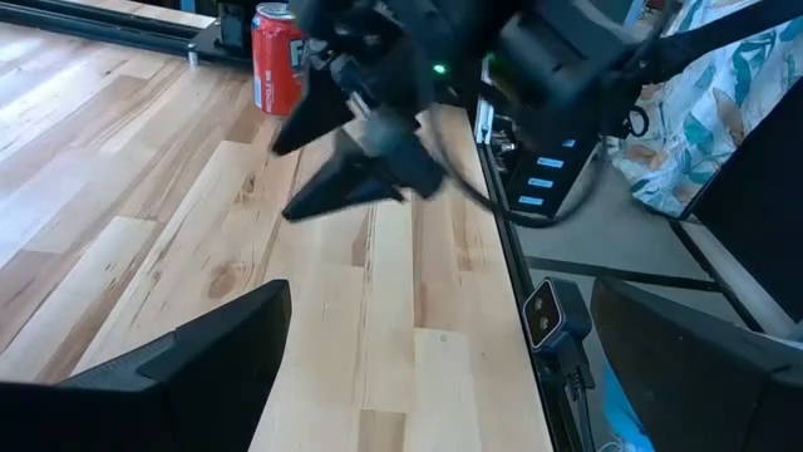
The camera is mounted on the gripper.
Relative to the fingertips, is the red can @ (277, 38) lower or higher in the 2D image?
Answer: higher
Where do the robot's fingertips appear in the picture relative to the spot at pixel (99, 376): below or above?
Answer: above
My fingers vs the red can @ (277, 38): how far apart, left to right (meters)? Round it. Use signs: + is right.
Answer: -0.16
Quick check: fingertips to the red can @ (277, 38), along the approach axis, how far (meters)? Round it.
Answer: 0.41
